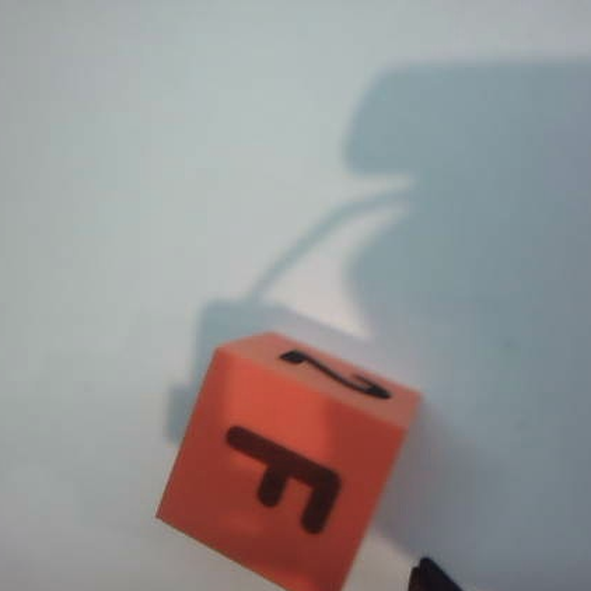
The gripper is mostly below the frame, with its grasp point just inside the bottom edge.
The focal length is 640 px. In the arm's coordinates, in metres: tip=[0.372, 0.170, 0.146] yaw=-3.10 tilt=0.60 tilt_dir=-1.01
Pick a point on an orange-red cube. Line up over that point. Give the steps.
Orange-red cube: pixel (287, 471)
Spot straight below the gripper: (286, 478)
Gap right in the picture ≈ 0.000 m
Gap up in the picture ≈ 0.002 m
Picture right, in the arm's axes = (cos(yaw), sin(yaw)) = (cos(-3.10), sin(-3.10)) = (-0.999, -0.042)
Picture up, in the arm's axes = (-sin(yaw), cos(yaw)) = (0.042, -0.999)
Move = gap right × picture right + gap up × picture up = 0.000 × (-0.999, -0.042) + 0.002 × (0.042, -0.999) = (0.000, -0.002) m
New position = tip + move = (0.372, 0.170) + (0.000, -0.002) = (0.372, 0.168) m
Distance to move = √(0.000² + (-0.002)²) = 0.002 m
Lined up to begin with (within 0.02 m)? 0.002 < 0.02, so yes
